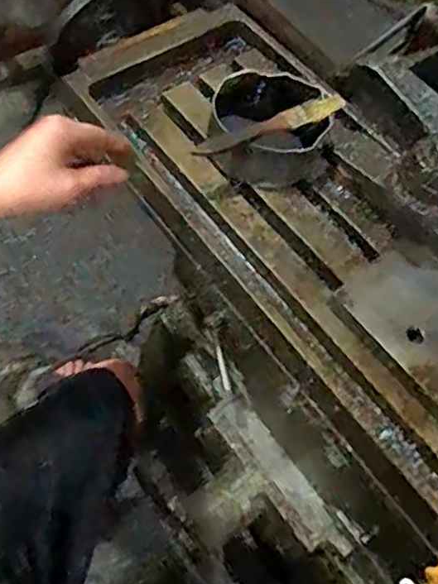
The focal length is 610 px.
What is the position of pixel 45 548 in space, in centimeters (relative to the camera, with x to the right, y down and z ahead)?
(-16.5, 23.5, 61.2)

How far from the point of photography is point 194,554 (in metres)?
0.641

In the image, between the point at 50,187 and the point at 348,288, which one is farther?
the point at 348,288

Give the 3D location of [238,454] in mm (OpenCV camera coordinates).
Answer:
(16, 156, 656)

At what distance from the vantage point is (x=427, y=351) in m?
0.522

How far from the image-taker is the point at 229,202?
1.869 feet

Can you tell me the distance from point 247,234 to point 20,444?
31.4cm

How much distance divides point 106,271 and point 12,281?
22.1cm

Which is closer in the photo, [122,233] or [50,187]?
[50,187]

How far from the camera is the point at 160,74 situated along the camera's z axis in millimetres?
658

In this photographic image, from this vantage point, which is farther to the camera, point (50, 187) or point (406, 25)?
point (406, 25)

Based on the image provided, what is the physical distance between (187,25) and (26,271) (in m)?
0.900

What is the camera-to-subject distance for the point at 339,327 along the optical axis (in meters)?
0.535

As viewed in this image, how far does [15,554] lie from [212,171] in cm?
39.6

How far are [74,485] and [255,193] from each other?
345mm

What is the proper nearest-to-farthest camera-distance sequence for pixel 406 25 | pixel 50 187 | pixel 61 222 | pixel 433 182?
pixel 50 187
pixel 433 182
pixel 406 25
pixel 61 222

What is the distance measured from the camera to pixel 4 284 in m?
1.401

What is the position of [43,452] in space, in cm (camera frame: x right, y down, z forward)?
(-18.0, 15.8, 64.2)

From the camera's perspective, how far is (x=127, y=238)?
4.829 feet

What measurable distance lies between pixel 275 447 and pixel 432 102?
1.303 feet

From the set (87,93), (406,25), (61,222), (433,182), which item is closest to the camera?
(433,182)

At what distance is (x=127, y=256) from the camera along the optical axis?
146.5 cm

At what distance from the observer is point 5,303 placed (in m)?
1.389
